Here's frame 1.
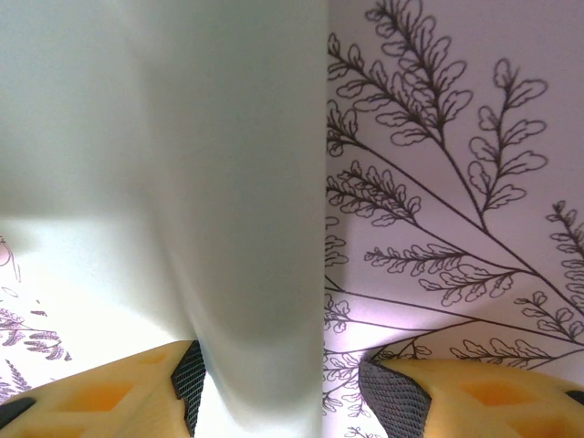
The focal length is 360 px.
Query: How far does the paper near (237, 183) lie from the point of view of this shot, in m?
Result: 0.063 metres.
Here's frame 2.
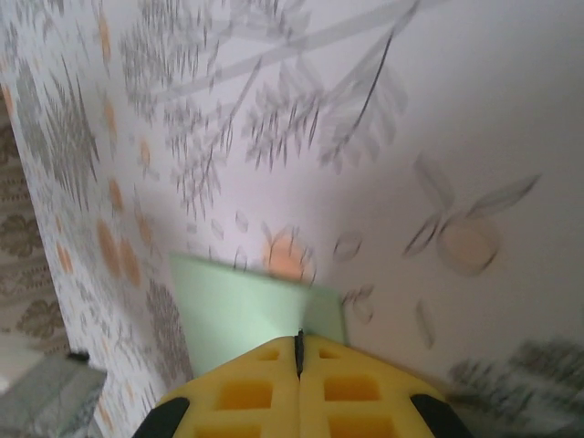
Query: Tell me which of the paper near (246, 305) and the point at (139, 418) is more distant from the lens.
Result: The point at (139, 418).
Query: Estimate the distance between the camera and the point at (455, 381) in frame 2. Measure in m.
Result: 0.065 metres.
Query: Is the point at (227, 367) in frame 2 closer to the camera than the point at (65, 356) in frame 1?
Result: Yep.
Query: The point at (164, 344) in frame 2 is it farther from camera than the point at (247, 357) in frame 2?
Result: Yep.
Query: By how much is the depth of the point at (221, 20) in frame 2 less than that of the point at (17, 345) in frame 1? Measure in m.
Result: 0.036 metres.
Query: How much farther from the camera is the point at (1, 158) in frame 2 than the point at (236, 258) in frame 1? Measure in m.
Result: 0.436 metres.
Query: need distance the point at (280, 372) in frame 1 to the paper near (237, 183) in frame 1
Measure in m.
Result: 0.051 metres.
